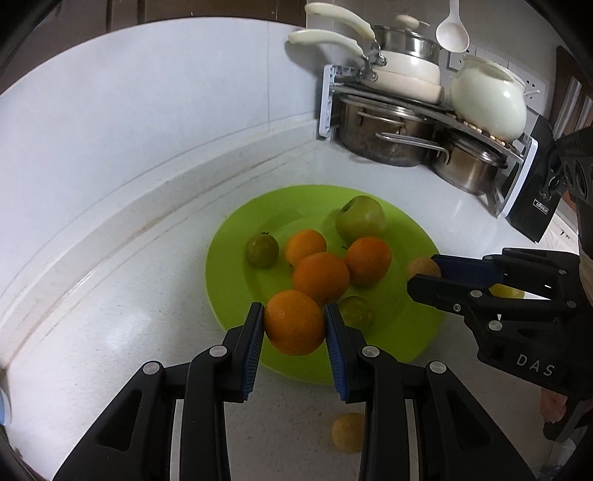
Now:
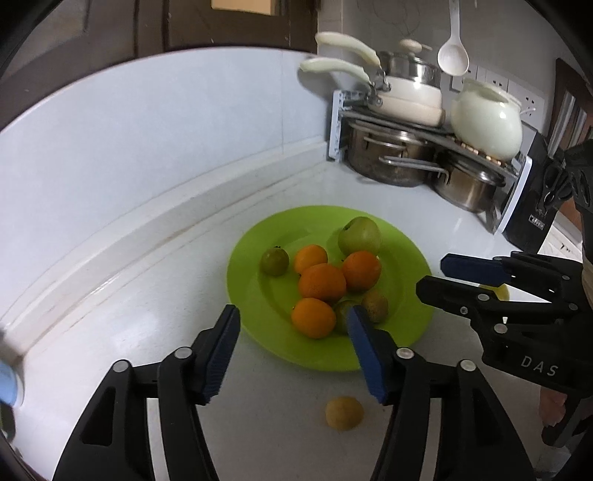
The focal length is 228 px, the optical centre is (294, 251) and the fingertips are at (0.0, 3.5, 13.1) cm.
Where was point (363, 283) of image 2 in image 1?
[371, 275]
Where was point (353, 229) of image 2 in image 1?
[353, 209]
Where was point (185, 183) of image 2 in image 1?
[160, 166]
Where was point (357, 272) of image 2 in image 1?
[364, 262]
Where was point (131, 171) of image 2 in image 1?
[98, 156]
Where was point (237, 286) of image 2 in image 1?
[218, 280]
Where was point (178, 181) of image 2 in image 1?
[151, 165]
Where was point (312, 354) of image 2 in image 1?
[310, 364]
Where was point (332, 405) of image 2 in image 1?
[339, 424]
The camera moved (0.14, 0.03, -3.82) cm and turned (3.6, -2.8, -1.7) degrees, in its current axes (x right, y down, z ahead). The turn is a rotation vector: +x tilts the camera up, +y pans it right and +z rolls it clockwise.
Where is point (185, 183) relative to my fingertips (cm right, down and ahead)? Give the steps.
In image 1: (160, 166)
Lens distortion: too large to triangulate
Depth by eye ≈ 28.4 cm
Right of the camera ≈ -15.2 cm
Down from the camera ≈ -9.6 cm
Offset = (right, down, depth) - fingertips = (-15.2, -9.6, 28.4) - (0.0, 3.5, 13.1) = (-15.2, -13.1, 15.3) cm
Would closing now pinch that exact spot? no
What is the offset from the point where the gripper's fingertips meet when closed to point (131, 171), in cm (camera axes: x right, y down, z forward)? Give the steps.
In image 1: (98, 156)
Lens distortion: too large to triangulate
Depth by eye ≈ 21.2 cm
Right of the camera ≈ -19.7 cm
Down from the camera ≈ -9.7 cm
Offset = (right, down, depth) - fingertips = (-19.7, -9.7, 21.2) - (0.0, 3.5, 13.1) = (-19.7, -13.2, 8.1) cm
Would closing now pinch that exact spot? no
